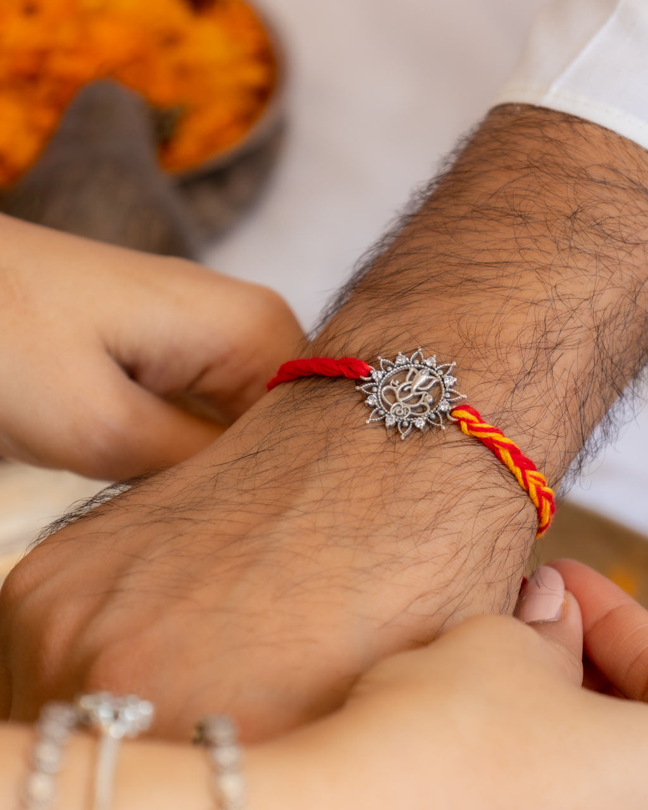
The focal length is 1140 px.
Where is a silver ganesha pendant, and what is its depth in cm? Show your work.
Pixel: (411, 393)
Endpoints: (357, 390), (462, 393)
Size in the image = sqrt((462 - 357)**2 + (393 - 390)**2) = 105 px
Real size ~ 2.4 cm
Depth = focal length * real size / size in the image = 1140 * 2.4 / 105 = 26.1 cm
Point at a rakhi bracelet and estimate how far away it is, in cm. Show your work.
Pixel: (425, 407)
Endpoints: (289, 361), (552, 490)
Size in the image = sqrt((552 - 289)**2 + (490 - 361)**2) = 293 px
Real size ~ 6.6 cm
Depth = focal length * real size / size in the image = 1140 * 6.6 / 293 = 25.7 cm
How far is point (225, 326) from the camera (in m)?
0.29
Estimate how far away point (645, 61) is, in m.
0.29
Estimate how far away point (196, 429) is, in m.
0.30
